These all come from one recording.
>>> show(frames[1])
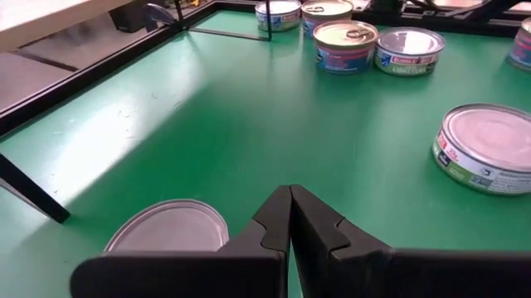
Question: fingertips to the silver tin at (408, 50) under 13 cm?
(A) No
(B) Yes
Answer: (A) No

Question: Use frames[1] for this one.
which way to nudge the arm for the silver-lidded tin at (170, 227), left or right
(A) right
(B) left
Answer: (B) left

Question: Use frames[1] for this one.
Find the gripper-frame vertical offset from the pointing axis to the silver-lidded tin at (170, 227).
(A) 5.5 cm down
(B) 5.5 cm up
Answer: (A) 5.5 cm down

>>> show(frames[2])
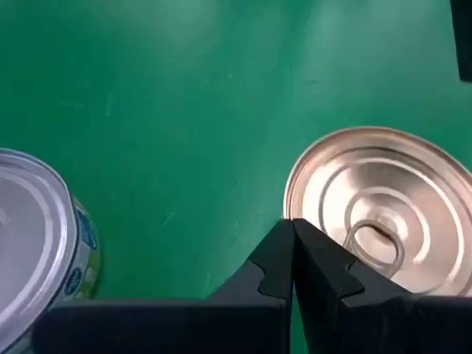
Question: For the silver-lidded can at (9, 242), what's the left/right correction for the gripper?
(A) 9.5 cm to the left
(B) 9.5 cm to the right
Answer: (A) 9.5 cm to the left

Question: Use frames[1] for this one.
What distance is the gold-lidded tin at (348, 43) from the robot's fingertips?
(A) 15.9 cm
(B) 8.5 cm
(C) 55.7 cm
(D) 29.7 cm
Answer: (D) 29.7 cm

